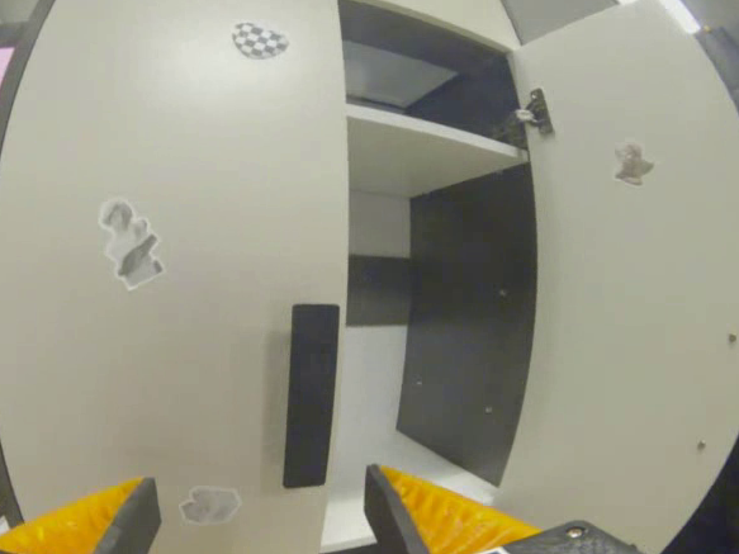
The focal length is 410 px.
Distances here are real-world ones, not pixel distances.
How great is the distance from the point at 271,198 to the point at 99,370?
0.194 metres

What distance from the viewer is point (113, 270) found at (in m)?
0.237

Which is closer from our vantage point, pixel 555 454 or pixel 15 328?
pixel 15 328

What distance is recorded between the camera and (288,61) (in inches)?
11.83

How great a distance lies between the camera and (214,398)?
271mm

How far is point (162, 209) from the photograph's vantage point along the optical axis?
254mm

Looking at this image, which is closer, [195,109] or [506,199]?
[195,109]

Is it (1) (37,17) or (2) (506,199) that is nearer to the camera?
(1) (37,17)

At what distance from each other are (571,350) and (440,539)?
37.1cm

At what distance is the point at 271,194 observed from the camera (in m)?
0.292

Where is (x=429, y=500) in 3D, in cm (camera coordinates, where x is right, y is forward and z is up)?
(2.6, 11.9, -8.4)

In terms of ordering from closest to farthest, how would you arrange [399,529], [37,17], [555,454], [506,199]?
[399,529] < [37,17] < [555,454] < [506,199]

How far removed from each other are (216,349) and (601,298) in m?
0.373

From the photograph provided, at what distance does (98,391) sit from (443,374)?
1.627ft

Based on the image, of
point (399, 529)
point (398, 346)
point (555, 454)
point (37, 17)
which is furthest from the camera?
point (398, 346)

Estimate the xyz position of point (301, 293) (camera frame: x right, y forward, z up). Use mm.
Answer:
(-51, 302, -14)

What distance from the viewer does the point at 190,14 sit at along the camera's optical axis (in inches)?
10.24

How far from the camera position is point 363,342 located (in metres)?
0.668

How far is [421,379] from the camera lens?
0.661m

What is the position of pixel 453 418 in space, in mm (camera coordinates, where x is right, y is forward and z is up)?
(139, 581, -240)

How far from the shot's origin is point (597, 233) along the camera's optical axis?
379 millimetres

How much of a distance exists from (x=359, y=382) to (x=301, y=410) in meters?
0.417

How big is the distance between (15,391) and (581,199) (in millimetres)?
558
